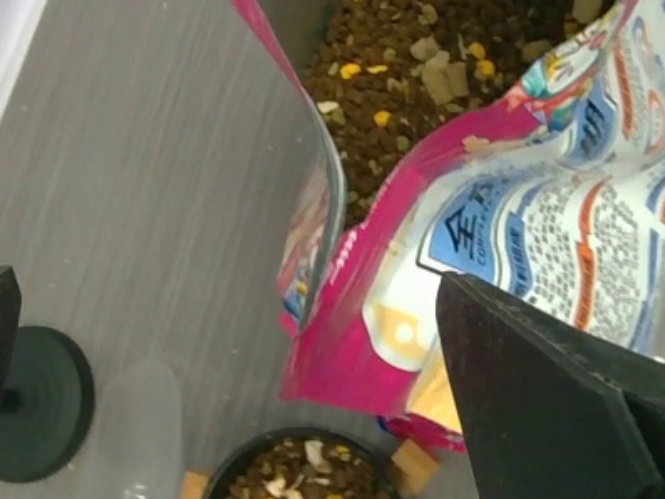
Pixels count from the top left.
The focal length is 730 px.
3D dist point [453, 417] to point [89, 454] (cm):
33.9
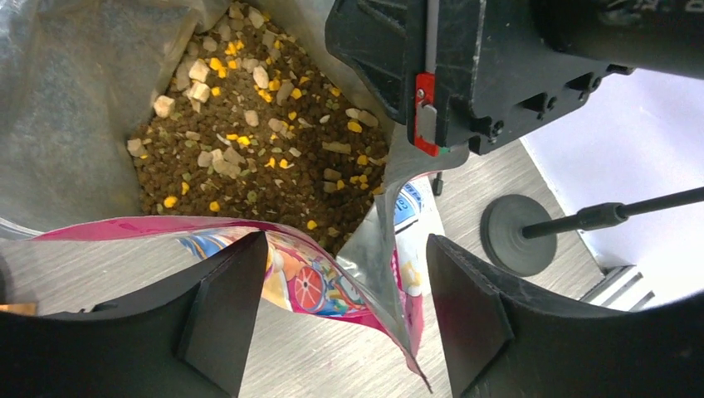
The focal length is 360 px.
3D dist point [253, 198] to point [25, 311] (cm):
24.3
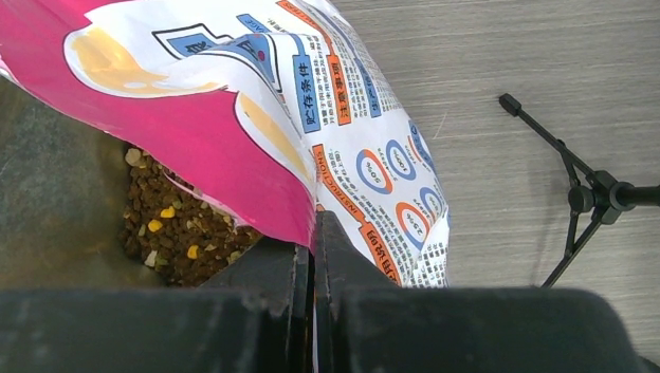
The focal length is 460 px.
3D dist point [544, 26] to point [477, 295] (cm):
46.6
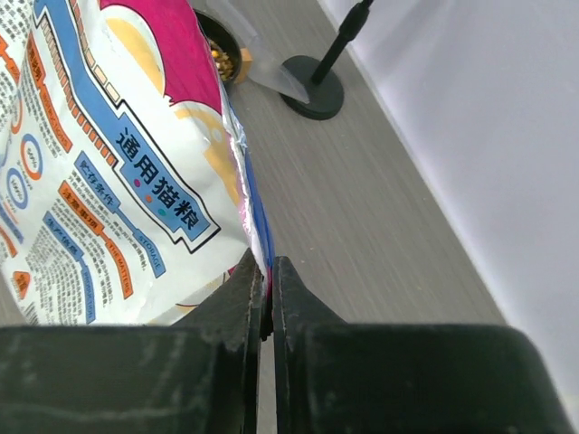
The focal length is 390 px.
3D dist point [547, 130] to point [239, 29] (cm):
43.8
